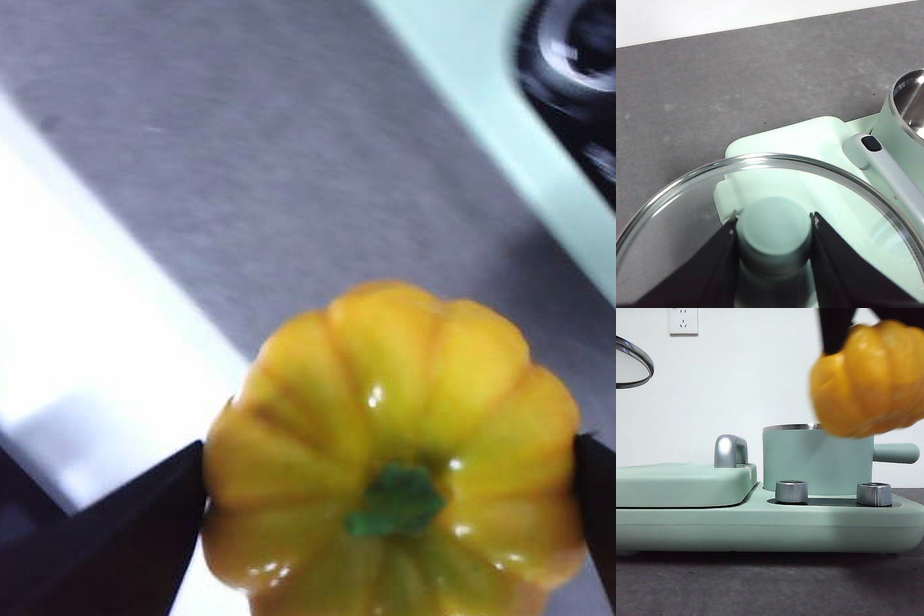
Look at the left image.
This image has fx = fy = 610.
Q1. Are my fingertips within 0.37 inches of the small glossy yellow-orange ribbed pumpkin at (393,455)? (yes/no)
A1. No.

